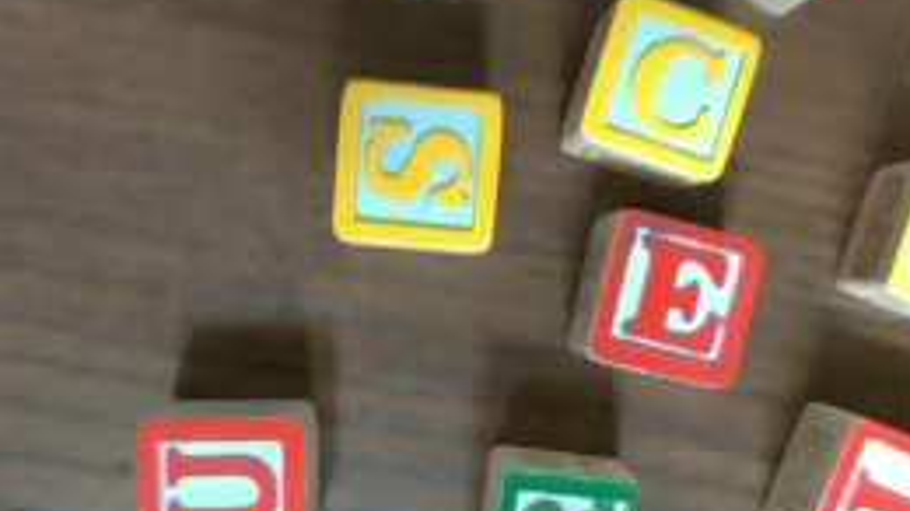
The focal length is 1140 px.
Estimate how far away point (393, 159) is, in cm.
21.2
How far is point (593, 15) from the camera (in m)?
0.246
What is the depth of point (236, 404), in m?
0.237
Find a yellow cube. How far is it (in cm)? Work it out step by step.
Pixel: (666, 85)
Edge pixels: (637, 170), (691, 7)
Size in pixels = √((691 - 637)² + (170 - 7)²) = 172 px
Physical size ≈ 3.3 cm
Distance = focal length × physical size / size in pixels = 1140 × 3.3 / 172 = 21.9 cm
